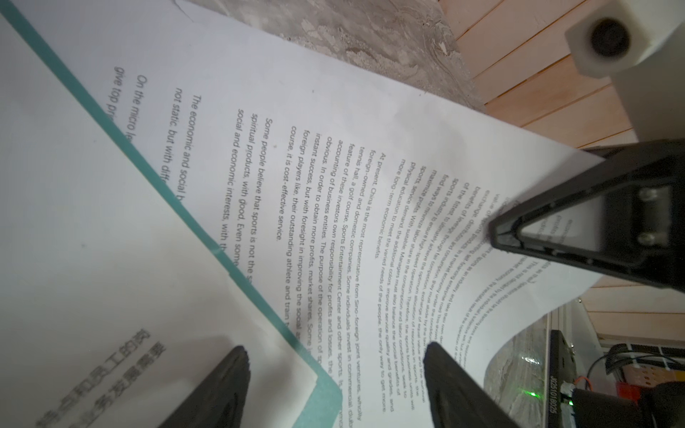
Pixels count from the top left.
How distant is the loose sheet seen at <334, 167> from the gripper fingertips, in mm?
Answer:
87 mm
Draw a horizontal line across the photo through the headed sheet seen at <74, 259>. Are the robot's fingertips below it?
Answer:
yes
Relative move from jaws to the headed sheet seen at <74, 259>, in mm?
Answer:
81 mm to the left / 44 mm up / 1 mm forward
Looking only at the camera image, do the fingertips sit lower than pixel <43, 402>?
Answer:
no
